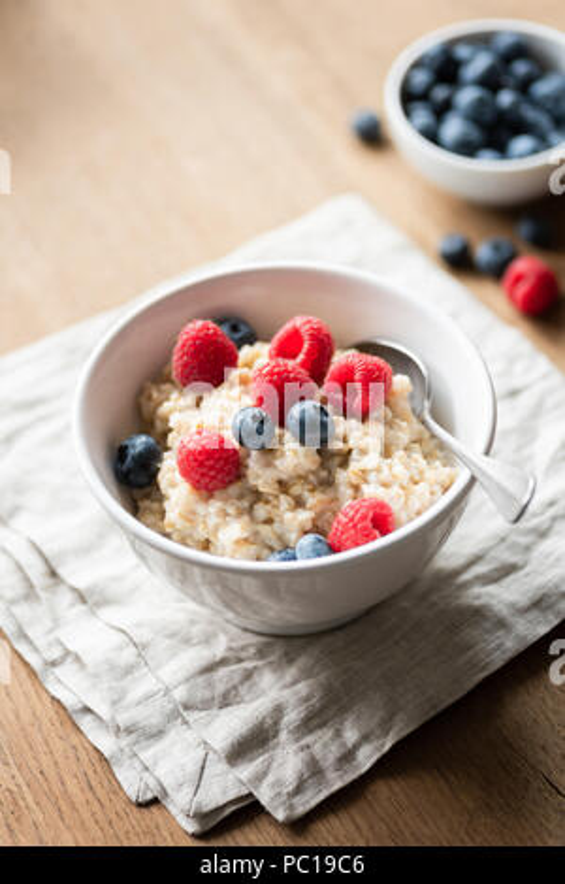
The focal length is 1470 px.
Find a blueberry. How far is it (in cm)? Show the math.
Pixel: (138, 460)
Endpoints: (129, 487), (145, 436)
Span in pixels = sqrt((145 - 129)^2 + (487 - 436)^2) = 53 px
Physical span: about 1.8 cm
Distance from the camera = focal length * physical span / span in pixels = 1470 * 1.8 / 53 = 49.9 cm
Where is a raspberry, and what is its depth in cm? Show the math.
Pixel: (358, 383)
Endpoints: (330, 402), (387, 364)
Span in pixels = sqrt((387 - 330)^2 + (402 - 364)^2) = 69 px
Physical span: about 2.3 cm
Distance from the camera = focal length * physical span / span in pixels = 1470 * 2.3 / 69 = 49.0 cm
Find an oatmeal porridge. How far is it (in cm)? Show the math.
Pixel: (287, 460)
Endpoints: (132, 438), (456, 472)
Span in pixels = sqrt((456 - 132)^2 + (472 - 438)^2) = 326 px
Physical span: about 10.8 cm
Distance from the camera = focal length * physical span / span in pixels = 1470 * 10.8 / 326 = 48.7 cm
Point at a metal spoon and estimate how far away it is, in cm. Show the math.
Pixel: (481, 466)
Endpoints: (371, 338), (524, 511)
Span in pixels = sqrt((524 - 371)^2 + (511 - 338)^2) = 231 px
Physical span: about 7.4 cm
Distance from the camera = focal length * physical span / span in pixels = 1470 * 7.4 / 231 = 47.1 cm
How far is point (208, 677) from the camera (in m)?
0.510
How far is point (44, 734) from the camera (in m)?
0.503
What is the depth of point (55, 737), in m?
0.502
